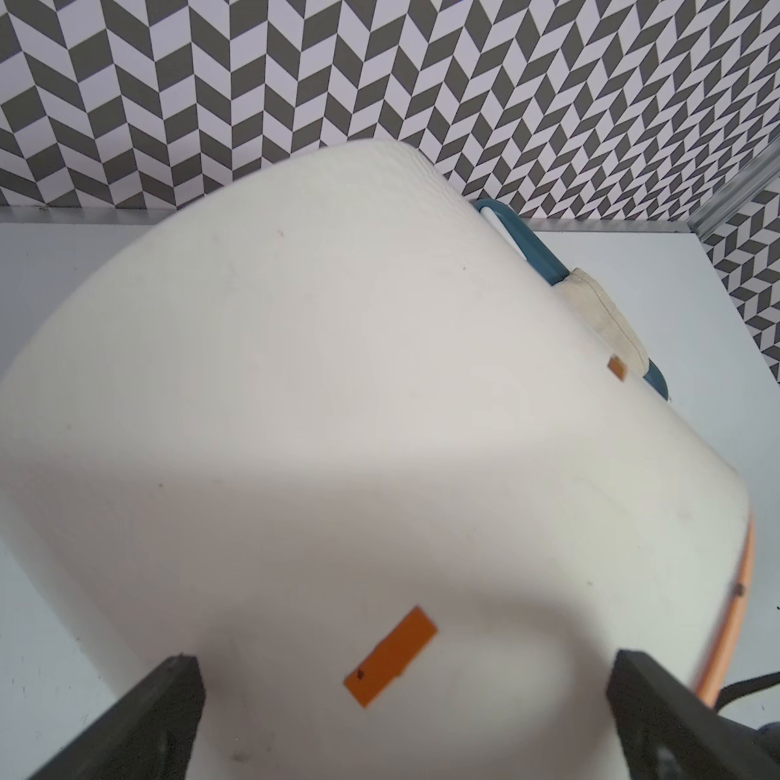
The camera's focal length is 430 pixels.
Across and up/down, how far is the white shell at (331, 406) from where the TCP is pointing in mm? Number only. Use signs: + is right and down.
(-12, -39)
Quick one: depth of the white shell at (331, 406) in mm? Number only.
112
